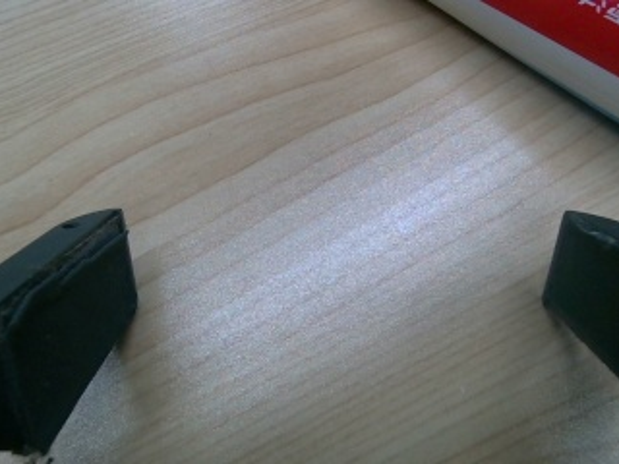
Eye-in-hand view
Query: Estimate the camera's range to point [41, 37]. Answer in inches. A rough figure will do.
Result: 5
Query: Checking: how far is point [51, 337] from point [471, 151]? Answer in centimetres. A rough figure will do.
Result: 10
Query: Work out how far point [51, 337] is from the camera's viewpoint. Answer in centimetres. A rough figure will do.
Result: 6
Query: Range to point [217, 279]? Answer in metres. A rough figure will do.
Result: 0.10
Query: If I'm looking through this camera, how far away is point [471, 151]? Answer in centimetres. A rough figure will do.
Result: 11
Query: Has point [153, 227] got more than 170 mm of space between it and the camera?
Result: No
